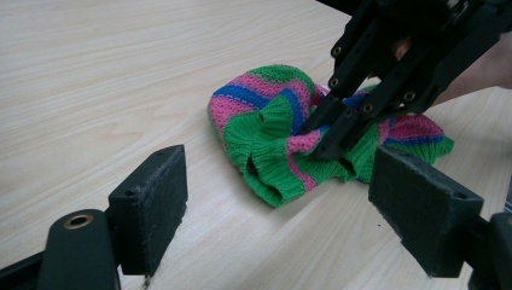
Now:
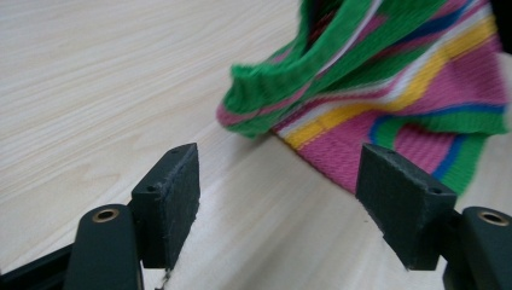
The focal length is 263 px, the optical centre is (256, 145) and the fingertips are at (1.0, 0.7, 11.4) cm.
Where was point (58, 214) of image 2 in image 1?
[90, 157]
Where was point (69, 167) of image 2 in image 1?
[100, 123]
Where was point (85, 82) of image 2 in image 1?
[115, 60]
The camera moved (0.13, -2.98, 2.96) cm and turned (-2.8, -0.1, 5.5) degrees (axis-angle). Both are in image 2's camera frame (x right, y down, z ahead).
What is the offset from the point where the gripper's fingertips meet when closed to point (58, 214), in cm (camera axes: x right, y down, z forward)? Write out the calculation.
Same point in image 1: (90, 157)
Lens distortion: small
Corrected for the turn = (90, 157) rotated by (2.8, 0.1, -5.5) degrees = (92, 160)
Disparity in y = 160 - 214 = -54 px
Pixels from centre = 160 - 145 = 15 px
Depth = (focal length * move down - pixels from centre * move ahead) / disparity = (263 * (-2.98) - 15 * 2.96) / (-54) = (-783.74 - 44.4) / (-54) = -828.14 / (-54) = 15.3 cm
Right of the camera = (x - centre x) * depth / focal length = (58 - 256) * 15.3 / 263 = -11.5 cm
Down from the camera = (y - centre y) * depth / focal length = (214 - 145) * 15.3 / 263 = 4.0 cm
From the fingertips = (right, down, depth) - fingertips = (-11.5, 4.0, 15.3) - (1.0, 0.7, 11.4) = (-12.5, 3.3, 3.9) cm
If I closed now, would that point be between the fingertips? no
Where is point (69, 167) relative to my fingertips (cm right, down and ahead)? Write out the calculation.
Same point in image 1: (100, 123)
Lens distortion: small
Corrected for the turn = (100, 123) rotated by (2.8, 0.1, -5.5) degrees = (98, 125)
Disparity in y = 125 - 167 = -42 px
Pixels from centre = 125 - 145 = -20 px
Depth = (focal length * move down - pixels from centre * move ahead) / disparity = (263 * (-2.98) - (-20) * 2.96) / (-42) = (-783.74 - (-59.2)) / (-42) = -724.54 / (-42) = 17.3 cm
Right of the camera = (x - centre x) * depth / focal length = (69 - 256) * 17.3 / 263 = -12.3 cm
Down from the camera = (y - centre y) * depth / focal length = (167 - 145) * 17.3 / 263 = 1.4 cm
From the fingertips = (right, down, depth) - fingertips = (-12.3, 1.4, 17.3) - (1.0, 0.7, 11.4) = (-13.3, 0.7, 5.9) cm
If I closed now, would that point be between the fingertips? no
